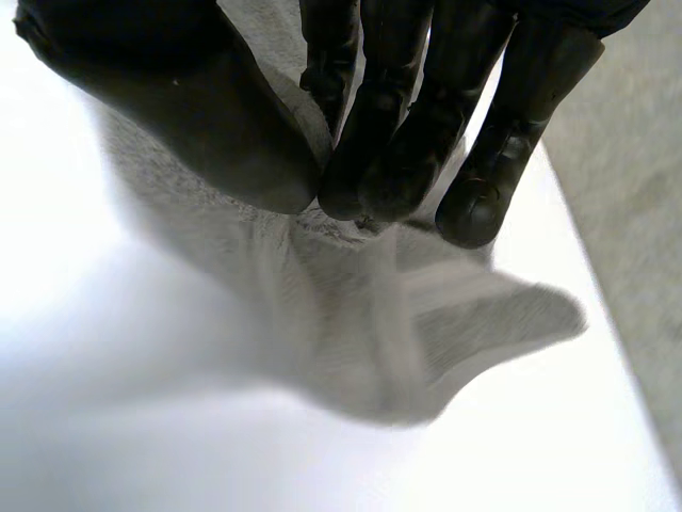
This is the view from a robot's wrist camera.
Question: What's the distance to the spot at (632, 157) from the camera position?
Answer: 0.581 m

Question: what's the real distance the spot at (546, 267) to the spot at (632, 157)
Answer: 0.224 m

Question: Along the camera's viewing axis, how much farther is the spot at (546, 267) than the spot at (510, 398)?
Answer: 0.134 m

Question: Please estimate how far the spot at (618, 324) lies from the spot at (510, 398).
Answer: 0.295 m

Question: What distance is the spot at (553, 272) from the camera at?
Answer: 0.526 m

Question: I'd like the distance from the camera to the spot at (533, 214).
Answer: 0.555 m

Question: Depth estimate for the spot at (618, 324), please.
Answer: 0.571 m

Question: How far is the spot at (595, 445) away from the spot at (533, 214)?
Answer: 0.279 m

